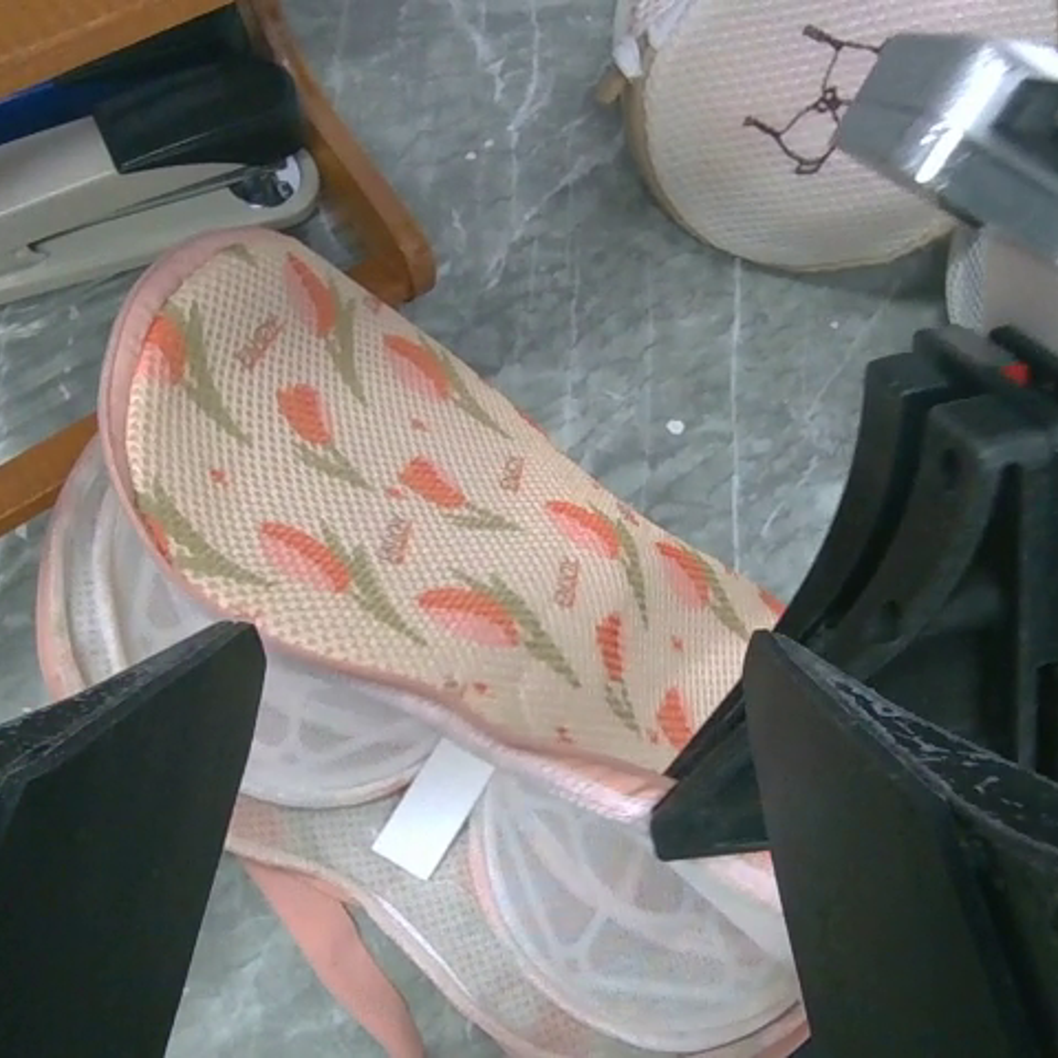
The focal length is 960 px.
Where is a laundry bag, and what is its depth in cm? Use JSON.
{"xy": [474, 638], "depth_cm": 26.1}
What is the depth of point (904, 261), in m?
0.454
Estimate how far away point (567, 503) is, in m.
0.326
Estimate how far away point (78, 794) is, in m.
0.092
